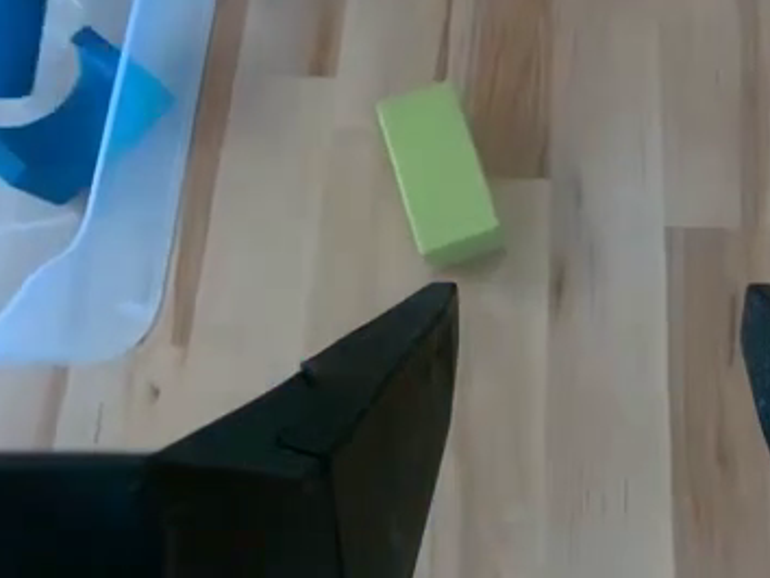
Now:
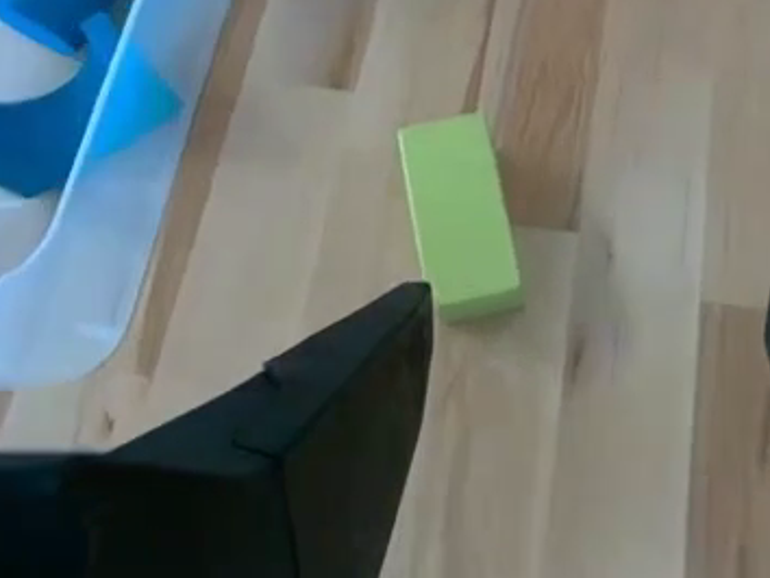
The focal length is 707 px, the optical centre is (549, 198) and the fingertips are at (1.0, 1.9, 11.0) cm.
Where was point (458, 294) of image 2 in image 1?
[443, 241]
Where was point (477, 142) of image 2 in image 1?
[449, 109]
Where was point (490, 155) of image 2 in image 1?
[462, 119]
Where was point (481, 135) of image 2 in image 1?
[453, 102]
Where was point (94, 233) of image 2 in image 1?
[120, 225]
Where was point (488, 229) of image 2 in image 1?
[466, 184]
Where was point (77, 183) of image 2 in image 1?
[101, 180]
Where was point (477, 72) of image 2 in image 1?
[444, 47]
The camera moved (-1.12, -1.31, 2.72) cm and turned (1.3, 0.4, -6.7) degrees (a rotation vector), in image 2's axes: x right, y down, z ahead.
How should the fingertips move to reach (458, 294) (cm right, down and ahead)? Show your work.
Same point in image 1: (443, 241)
Lens distortion: small
Without the rotation = (443, 241) rotated by (-1.3, -0.4, 6.7) degrees = (433, 244)
Parallax in y = 244 - 294 = -50 px
Pixels from centre = 244 - 198 = 46 px
Depth = (focal length * move down - pixels from centre * move ahead) / parallax = (707 * (-1.31) - 46 * 2.72) / (-50) = (-926.17 - 125.12) / (-50) = -1051.29 / (-50) = 21.0 cm
Right of the camera = (x - centre x) * depth / focal length = (458 - 549) * 21.0 / 707 = -2.7 cm
Down from the camera = (y - centre y) * depth / focal length = (294 - 198) * 21.0 / 707 = 2.9 cm
From the fingertips = (right, down, depth) - fingertips = (-2.7, 2.9, 21.0) - (1.0, 1.9, 11.0) = (-3.7, 1.0, 10.0) cm
Between the fingers? no
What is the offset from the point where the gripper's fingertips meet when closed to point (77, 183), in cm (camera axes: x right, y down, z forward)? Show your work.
Same point in image 1: (101, 180)
Lens distortion: small
Without the rotation = (101, 180) rotated by (-1.3, -0.4, 6.7) degrees = (99, 143)
Parallax in y = 143 - 183 = -40 px
Pixels from centre = 143 - 198 = -55 px
Depth = (focal length * move down - pixels from centre * move ahead) / parallax = (707 * (-1.31) - (-55) * 2.72) / (-40) = (-926.17 - (-149.6)) / (-40) = -776.57 / (-40) = 19.4 cm
Right of the camera = (x - centre x) * depth / focal length = (77 - 549) * 19.4 / 707 = -13.0 cm
Down from the camera = (y - centre y) * depth / focal length = (183 - 198) * 19.4 / 707 = -0.4 cm
From the fingertips = (right, down, depth) - fingertips = (-13.0, -0.4, 19.4) - (1.0, 1.9, 11.0) = (-14.0, -2.3, 8.4) cm
Between the fingers? no
